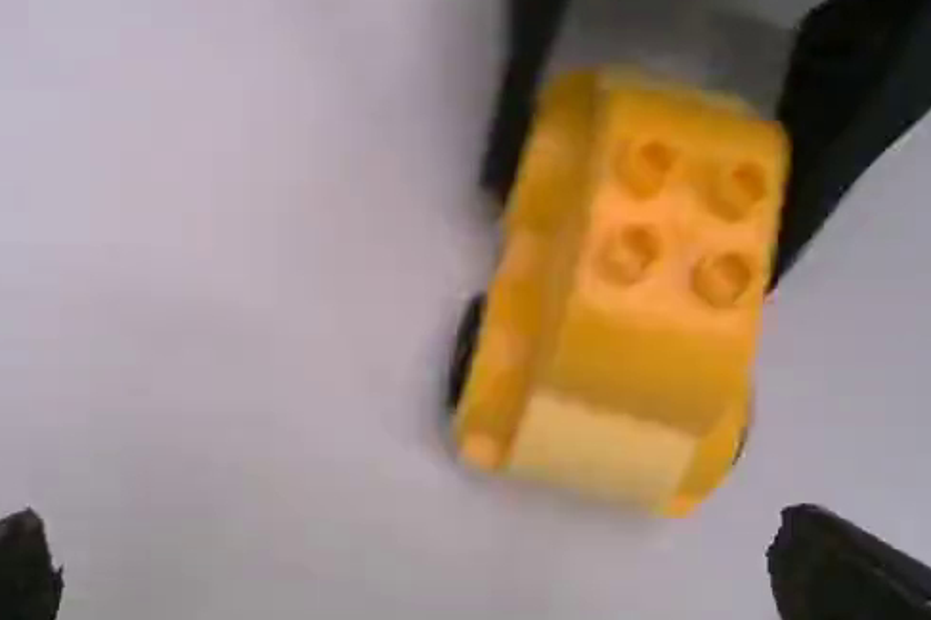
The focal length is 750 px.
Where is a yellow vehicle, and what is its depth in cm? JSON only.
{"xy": [601, 379], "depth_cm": 13.8}
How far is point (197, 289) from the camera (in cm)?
18.3
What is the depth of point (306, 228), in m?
0.187
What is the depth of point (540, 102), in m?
0.161
